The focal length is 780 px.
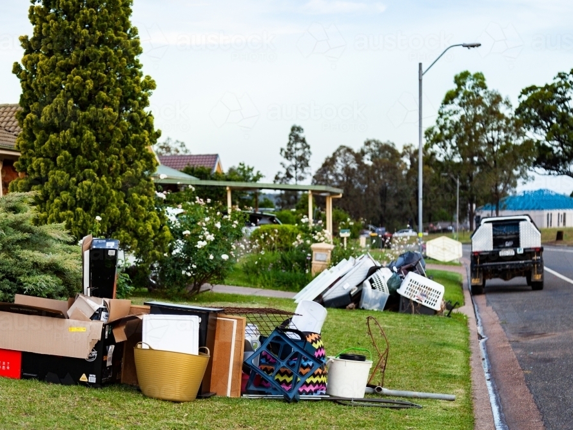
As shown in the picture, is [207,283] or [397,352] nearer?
[397,352]

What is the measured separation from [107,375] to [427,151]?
7278 centimetres

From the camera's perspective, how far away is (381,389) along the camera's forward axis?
24.3ft

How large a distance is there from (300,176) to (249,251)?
5121 centimetres

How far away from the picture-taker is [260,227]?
2620 cm

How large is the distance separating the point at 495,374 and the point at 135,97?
7649 mm

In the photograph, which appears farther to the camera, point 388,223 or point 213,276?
point 388,223

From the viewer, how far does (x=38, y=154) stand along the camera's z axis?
1274 centimetres

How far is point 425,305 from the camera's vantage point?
14664mm

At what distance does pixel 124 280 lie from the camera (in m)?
12.1

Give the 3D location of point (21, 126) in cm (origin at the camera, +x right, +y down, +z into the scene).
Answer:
(-443, -149, 1301)

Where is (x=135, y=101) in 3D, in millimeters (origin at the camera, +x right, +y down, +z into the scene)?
(-2618, -1961, 13454)

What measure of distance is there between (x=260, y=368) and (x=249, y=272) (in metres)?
13.3

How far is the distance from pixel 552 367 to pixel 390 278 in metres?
5.81

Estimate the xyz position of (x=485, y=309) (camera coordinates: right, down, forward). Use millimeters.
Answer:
(4350, 2056, 17070)

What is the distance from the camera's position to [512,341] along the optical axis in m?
12.1

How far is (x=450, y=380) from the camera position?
862 cm

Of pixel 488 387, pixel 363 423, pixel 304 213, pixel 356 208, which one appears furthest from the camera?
pixel 356 208

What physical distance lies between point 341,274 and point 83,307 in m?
9.04

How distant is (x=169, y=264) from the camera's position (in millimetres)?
14708

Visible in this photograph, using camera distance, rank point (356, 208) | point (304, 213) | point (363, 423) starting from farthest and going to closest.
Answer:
point (356, 208) > point (304, 213) > point (363, 423)

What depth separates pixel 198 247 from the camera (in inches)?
572

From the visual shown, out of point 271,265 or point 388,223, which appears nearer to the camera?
point 271,265
